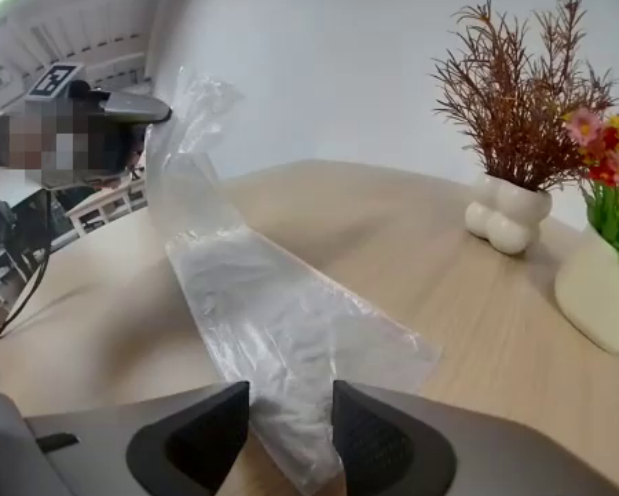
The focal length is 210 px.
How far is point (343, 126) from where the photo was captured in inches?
29.34

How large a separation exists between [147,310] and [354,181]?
1.616 feet

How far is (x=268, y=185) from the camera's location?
0.534m

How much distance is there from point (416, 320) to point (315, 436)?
10.6 cm

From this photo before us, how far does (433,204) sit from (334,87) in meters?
0.640

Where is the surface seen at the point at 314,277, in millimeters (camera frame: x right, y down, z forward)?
(5, 28, 192)

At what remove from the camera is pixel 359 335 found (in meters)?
0.139

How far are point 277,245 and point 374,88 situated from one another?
26.79 inches

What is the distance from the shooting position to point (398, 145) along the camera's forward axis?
2.048 feet

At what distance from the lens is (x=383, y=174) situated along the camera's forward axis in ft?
1.896

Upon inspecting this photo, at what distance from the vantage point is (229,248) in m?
0.252

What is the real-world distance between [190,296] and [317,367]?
13.5cm

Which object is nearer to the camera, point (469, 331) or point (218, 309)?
point (469, 331)

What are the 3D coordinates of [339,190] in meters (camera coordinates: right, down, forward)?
(0.064, -0.123, 0.442)

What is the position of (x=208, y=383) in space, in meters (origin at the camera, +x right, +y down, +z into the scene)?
(-0.064, 0.085, 0.105)

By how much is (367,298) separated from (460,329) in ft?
0.249

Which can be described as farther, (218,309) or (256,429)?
(218,309)

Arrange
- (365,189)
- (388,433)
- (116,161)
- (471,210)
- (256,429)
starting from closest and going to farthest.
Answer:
(388,433)
(256,429)
(116,161)
(471,210)
(365,189)

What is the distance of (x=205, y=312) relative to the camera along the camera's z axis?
15.8 cm

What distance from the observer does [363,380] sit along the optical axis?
11.4 centimetres

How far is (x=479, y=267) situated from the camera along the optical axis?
19.1cm

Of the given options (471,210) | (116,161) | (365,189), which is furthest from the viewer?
(365,189)
